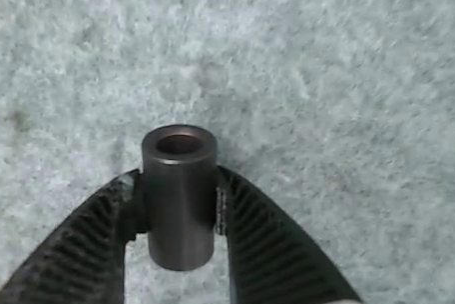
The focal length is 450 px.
| the sleeve breadth (cm) | 1.9 |
| est. length of the sleeve (cm) | 4.1 |
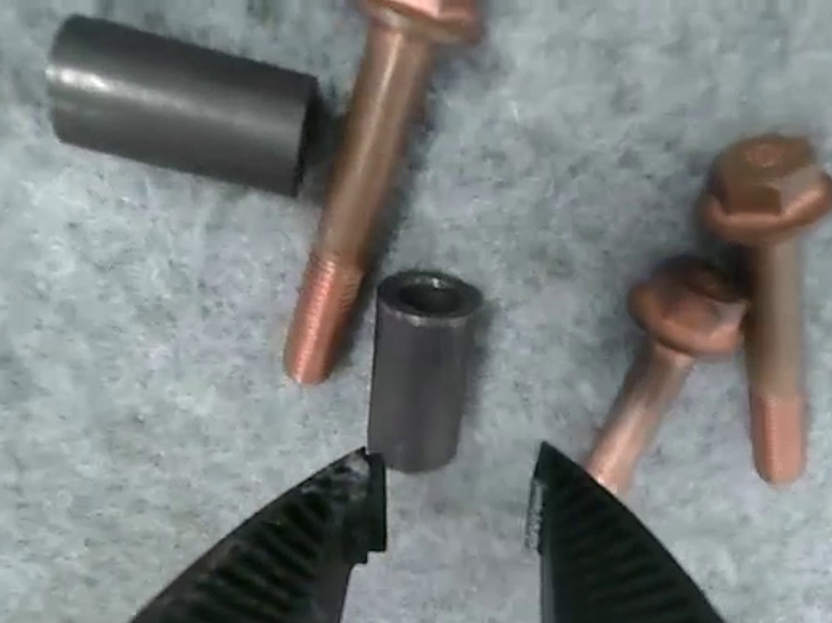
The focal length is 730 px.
| the short sleeve located at 425,373 breadth (cm) | 2.0 |
| est. length of the short sleeve located at 425,373 (cm) | 4.0 |
